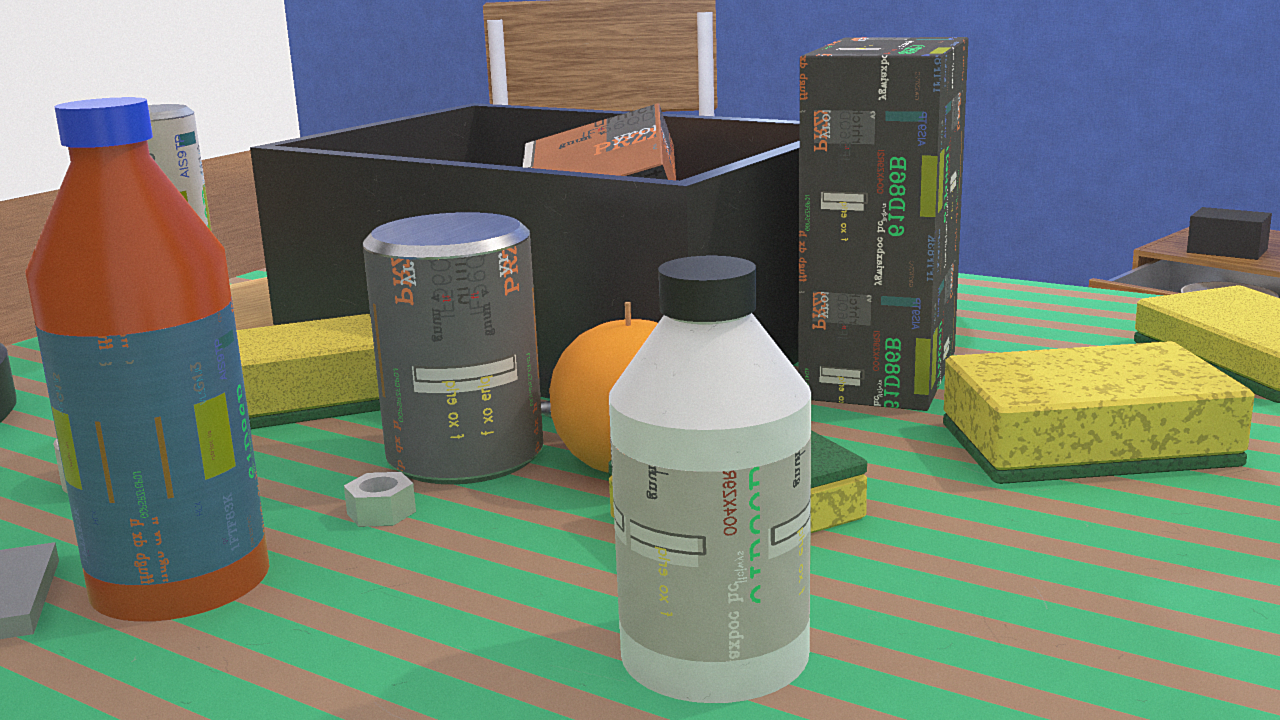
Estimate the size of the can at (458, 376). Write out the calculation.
True span ~ 12.3 cm
Endpoints: (443, 213), (468, 483)
Span in pixels = sqrt((468 - 443)**2 + (483 - 213)**2) = 271 px
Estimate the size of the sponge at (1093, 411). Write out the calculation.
True span ~ 13.4 cm
Endpoints: (943, 421), (1253, 401)
Span in pixels = sqrt((1253 - 943)**2 + (421 - 401)**2) = 311 px
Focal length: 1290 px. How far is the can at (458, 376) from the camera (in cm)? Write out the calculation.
Depth = focal length * true span / span in pixels = 1290 * 12.3 / 271 = 58.5 cm
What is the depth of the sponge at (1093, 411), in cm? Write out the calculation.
Depth = focal length * true span / span in pixels = 1290 * 13.4 / 311 = 55.6 cm
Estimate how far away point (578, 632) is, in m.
0.46
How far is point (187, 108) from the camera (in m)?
0.84
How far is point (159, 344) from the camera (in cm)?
44.5
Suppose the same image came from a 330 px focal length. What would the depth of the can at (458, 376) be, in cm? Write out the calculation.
Depth = focal length * true span / span in pixels = 330 * 12.3 / 271 = 15.0 cm
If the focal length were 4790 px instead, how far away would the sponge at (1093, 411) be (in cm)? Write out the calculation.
Depth = focal length * true span / span in pixels = 4790 * 13.4 / 311 = 206.4 cm
